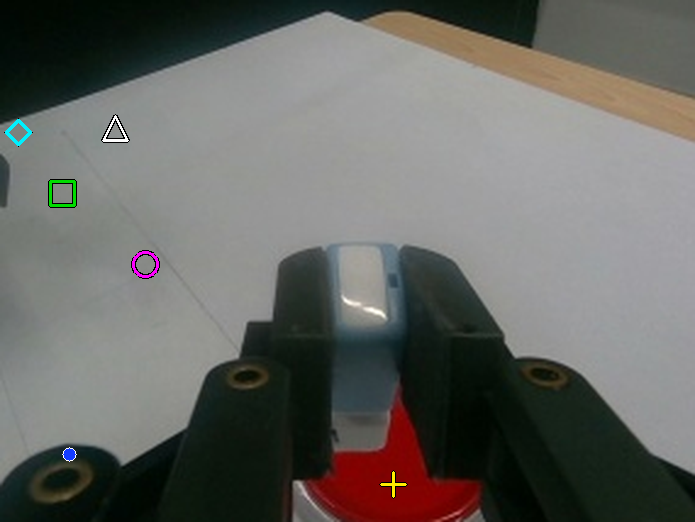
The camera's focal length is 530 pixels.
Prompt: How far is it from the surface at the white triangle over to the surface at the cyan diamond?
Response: Approximately 0.082 m

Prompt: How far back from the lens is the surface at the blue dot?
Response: Approximately 0.058 m

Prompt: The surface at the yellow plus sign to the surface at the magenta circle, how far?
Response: Approximately 0.177 m

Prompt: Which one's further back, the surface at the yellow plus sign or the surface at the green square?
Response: The surface at the green square

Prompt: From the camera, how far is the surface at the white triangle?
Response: Approximately 0.393 m

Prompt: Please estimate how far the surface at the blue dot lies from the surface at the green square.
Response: Approximately 0.323 m

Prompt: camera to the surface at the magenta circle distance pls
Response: Approximately 0.280 m

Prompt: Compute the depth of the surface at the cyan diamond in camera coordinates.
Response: Approximately 0.399 m

